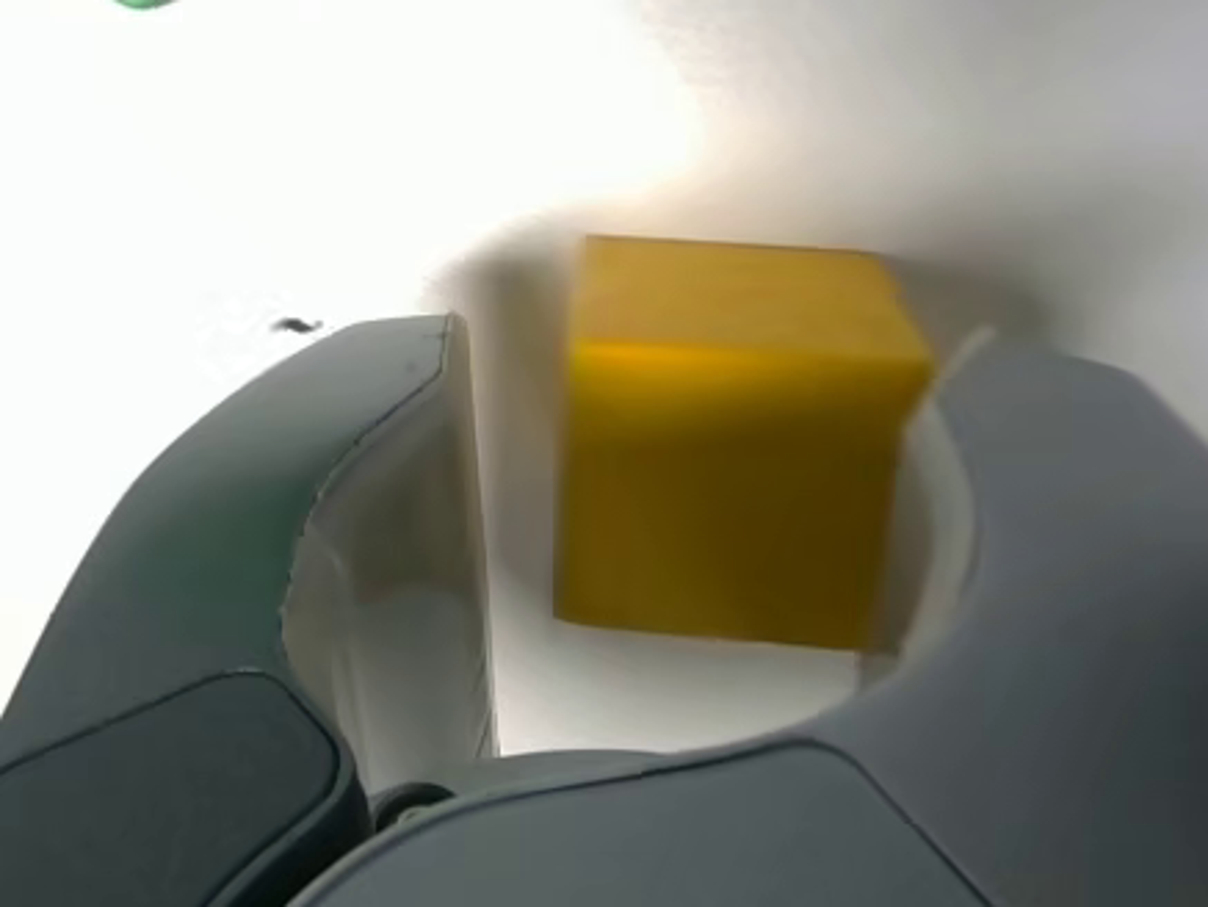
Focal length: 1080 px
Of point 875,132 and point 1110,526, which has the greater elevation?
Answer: point 1110,526
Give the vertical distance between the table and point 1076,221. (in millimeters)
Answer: 0
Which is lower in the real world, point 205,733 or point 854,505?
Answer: point 854,505
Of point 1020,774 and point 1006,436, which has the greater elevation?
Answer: point 1020,774
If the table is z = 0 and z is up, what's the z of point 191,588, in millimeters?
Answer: 88
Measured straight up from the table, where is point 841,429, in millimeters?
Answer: 51
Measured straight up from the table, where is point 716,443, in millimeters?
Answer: 50
